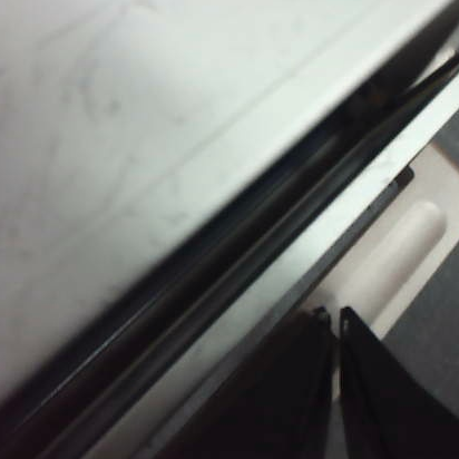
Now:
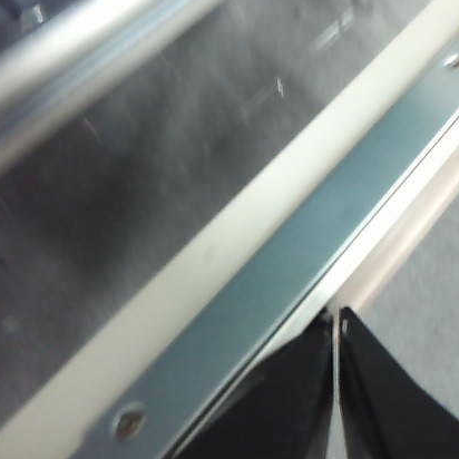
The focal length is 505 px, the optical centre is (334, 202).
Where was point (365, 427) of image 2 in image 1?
on the gripper
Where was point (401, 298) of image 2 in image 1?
out of view
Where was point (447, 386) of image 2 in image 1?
out of view
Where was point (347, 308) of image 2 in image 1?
on the gripper
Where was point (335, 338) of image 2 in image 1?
on the gripper
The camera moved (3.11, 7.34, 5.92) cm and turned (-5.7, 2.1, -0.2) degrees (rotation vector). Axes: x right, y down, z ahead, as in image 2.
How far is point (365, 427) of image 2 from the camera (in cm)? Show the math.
In image 1: it moves with the camera, so can't triangulate
Depth ~ 7.7 cm
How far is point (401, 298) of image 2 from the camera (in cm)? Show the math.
In image 1: out of view, so can't triangulate
Depth ~ 26.3 cm
